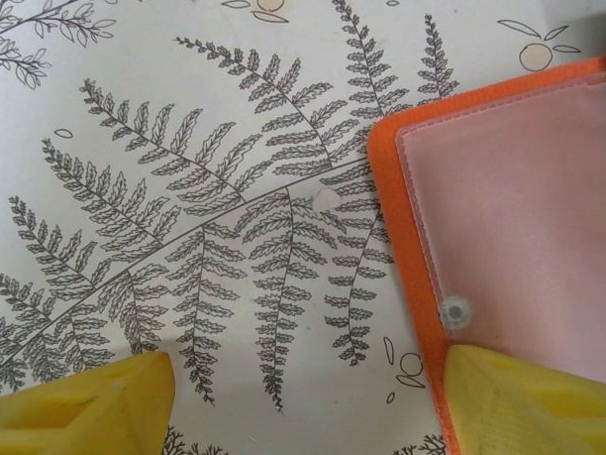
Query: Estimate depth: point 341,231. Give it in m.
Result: 0.101
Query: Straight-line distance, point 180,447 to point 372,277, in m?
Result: 0.066
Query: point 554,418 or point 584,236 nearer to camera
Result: point 554,418
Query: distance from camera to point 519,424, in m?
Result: 0.063
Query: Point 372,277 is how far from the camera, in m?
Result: 0.100
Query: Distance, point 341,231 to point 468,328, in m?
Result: 0.041
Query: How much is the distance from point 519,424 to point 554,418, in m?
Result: 0.005
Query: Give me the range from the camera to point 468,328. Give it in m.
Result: 0.098
